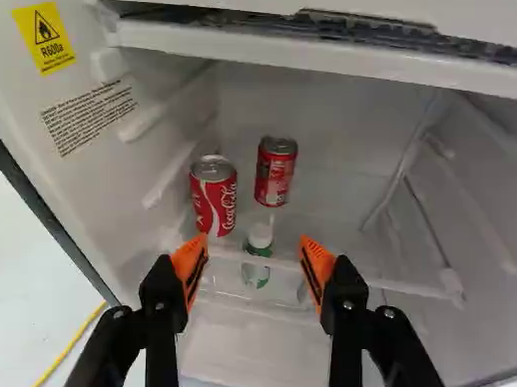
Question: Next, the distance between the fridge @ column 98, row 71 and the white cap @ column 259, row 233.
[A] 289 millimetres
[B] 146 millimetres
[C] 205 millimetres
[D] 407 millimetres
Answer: A

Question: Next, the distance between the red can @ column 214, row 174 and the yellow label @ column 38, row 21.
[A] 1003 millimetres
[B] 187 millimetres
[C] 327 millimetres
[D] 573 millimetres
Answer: B

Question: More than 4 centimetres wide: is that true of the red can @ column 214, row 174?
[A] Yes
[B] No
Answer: A

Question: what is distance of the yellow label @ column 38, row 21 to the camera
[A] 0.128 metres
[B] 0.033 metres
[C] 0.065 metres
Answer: A

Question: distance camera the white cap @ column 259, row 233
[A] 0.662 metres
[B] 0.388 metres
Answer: B

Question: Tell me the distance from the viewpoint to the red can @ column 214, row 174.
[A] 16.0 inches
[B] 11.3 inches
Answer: B

